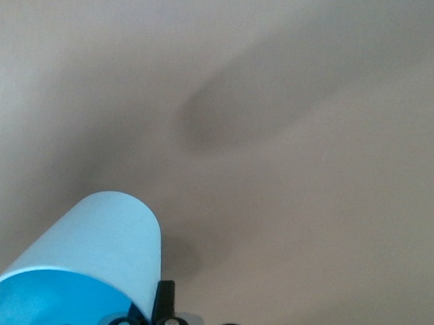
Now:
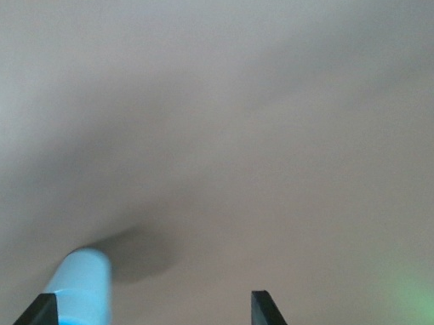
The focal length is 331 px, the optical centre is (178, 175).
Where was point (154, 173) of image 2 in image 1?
[205, 161]
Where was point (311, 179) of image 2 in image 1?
[397, 152]
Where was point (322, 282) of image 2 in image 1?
[405, 271]
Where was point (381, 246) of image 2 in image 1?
out of view
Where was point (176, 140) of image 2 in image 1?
[230, 119]
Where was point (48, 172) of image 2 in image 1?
[83, 168]
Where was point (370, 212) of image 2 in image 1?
out of view
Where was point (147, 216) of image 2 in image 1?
[199, 210]
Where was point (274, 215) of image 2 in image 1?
[349, 198]
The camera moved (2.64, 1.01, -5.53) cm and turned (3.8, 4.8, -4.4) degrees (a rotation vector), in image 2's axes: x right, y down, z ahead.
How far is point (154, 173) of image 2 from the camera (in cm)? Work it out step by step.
In image 1: (205, 161)
Lens distortion: small
Corrected for the turn = (205, 161) rotated by (-3.8, -4.8, 4.4) degrees = (177, 184)
Parallax in x = 177 − 154 = 23 px
Pixels from centre = 177 − 178 = -1 px
Depth = (focal length × move right − pixels from centre × move ahead) ÷ parallax = (331 × 2.64 − (-1) × (-5.53)) ÷ 23 = (873.84 − 5.53) ÷ 23 = 868.31 ÷ 23 = 37.8 cm
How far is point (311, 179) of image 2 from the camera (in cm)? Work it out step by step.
In image 1: (397, 152)
Lens distortion: small
Corrected for the turn = (397, 152) rotated by (-3.8, -4.8, 4.4) degrees = (359, 190)
Parallax in x = 359 − 311 = 48 px
Pixels from centre = 359 − 178 = 181 px
Depth = (focal length × move right − pixels from centre × move ahead) ÷ parallax = (331 × 2.64 − 181 × (-5.53)) ÷ 48 = (873.84 − (-1000.93)) ÷ 48 = 1874.77 ÷ 48 = 39.1 cm
